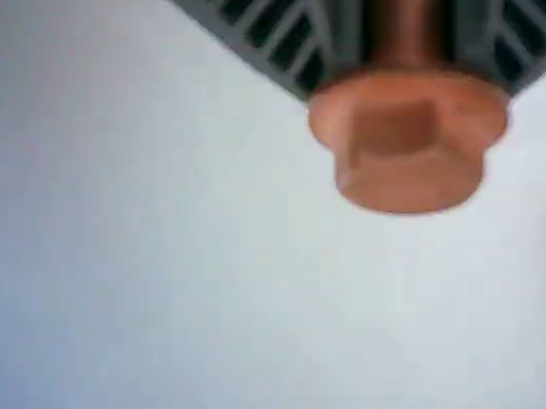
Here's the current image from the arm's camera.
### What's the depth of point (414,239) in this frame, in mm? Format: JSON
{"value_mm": 205}

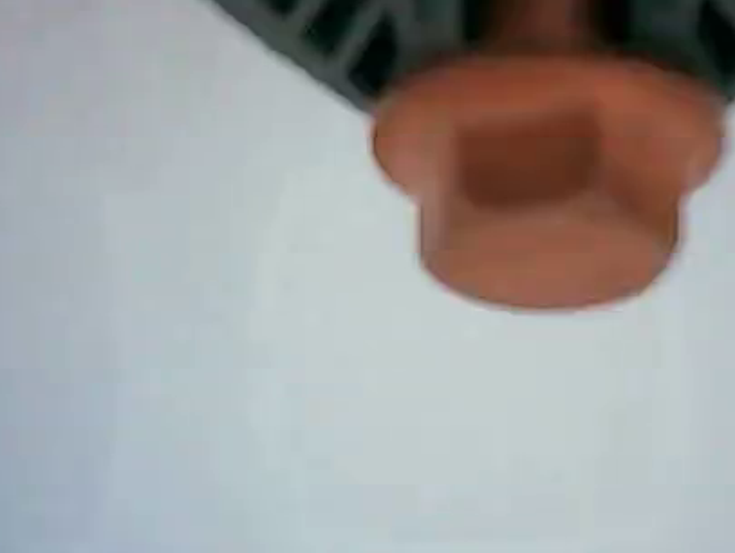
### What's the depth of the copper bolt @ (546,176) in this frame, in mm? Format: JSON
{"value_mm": 68}

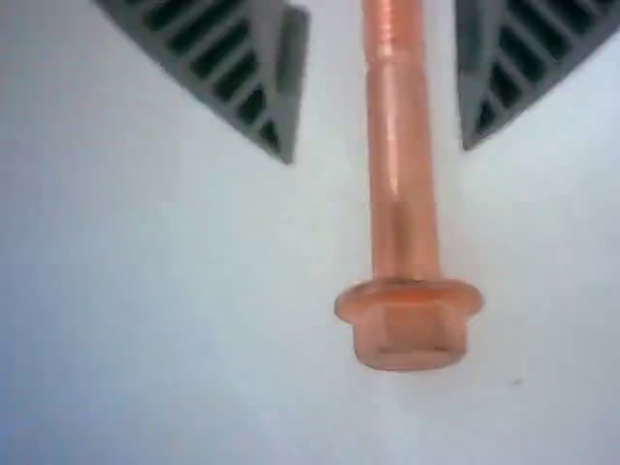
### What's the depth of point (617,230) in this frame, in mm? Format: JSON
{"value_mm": 148}

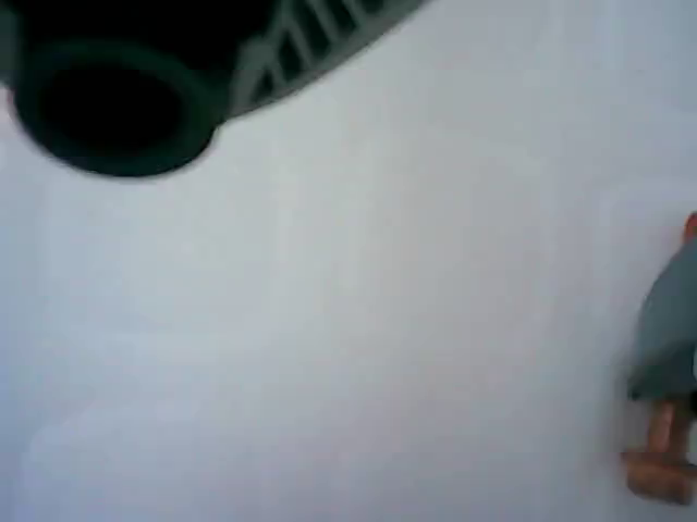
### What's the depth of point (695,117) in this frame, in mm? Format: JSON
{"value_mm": 243}

